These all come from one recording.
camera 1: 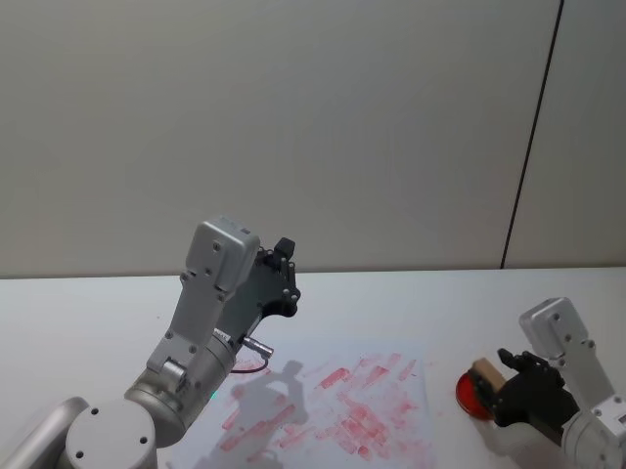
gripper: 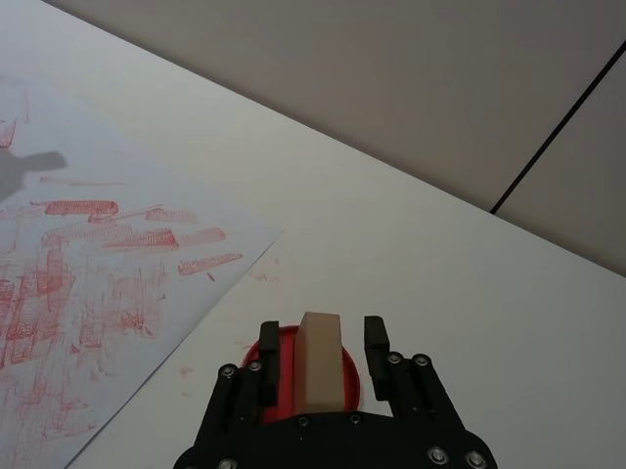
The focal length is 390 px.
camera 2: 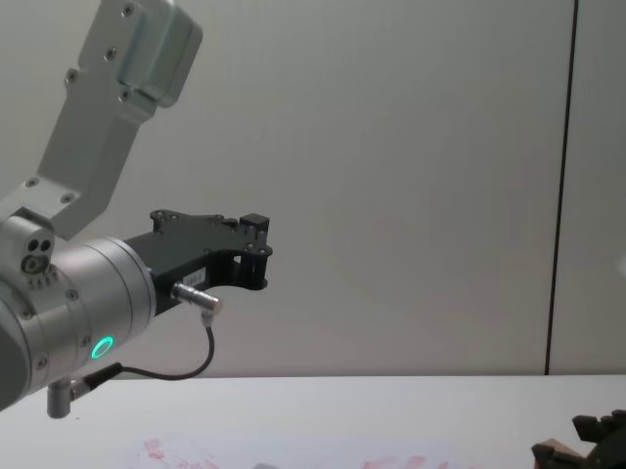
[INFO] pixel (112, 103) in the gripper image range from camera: 353 mm
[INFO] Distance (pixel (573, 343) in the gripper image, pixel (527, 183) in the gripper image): 139 mm
